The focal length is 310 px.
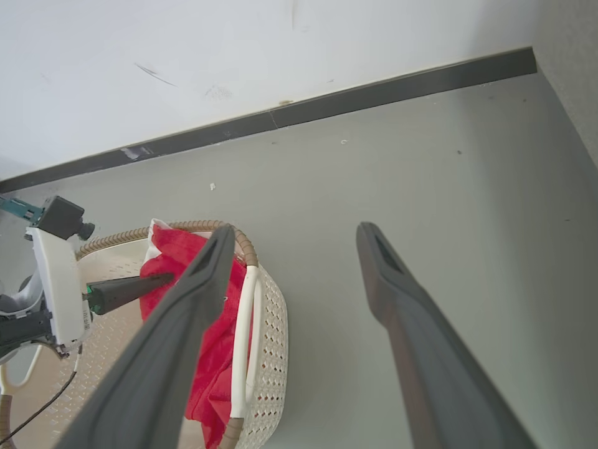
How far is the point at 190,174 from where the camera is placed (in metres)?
0.588

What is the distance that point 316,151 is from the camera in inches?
20.27

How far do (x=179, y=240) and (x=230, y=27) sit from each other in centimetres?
30.4

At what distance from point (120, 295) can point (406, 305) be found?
27.5 centimetres

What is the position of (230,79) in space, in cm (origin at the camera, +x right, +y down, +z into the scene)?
(-10.9, -23.4, 48.3)

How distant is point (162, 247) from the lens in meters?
0.315

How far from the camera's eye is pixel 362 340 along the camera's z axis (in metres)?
0.356

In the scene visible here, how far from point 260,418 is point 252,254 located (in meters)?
0.139

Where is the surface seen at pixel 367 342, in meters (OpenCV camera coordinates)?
(0.079, 0.135, 0.354)

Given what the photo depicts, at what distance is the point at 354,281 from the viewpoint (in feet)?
1.284

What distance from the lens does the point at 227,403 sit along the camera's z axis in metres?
0.277

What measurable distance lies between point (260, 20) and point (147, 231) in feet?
1.019

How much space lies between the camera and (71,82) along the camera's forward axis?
49.2cm

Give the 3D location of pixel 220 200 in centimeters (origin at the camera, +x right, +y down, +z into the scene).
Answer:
(-13.6, -4.2, 52.9)

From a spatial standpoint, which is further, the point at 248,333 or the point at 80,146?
the point at 80,146

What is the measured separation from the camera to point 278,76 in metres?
0.477

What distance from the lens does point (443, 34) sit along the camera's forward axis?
41.0 cm

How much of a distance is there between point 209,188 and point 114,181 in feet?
0.924

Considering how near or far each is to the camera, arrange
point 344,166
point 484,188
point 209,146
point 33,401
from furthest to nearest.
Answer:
point 209,146
point 344,166
point 484,188
point 33,401

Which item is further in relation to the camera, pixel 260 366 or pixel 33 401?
pixel 33 401

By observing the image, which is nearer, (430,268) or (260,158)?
(430,268)

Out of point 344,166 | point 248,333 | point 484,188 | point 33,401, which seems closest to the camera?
point 248,333

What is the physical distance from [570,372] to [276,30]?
0.509 metres
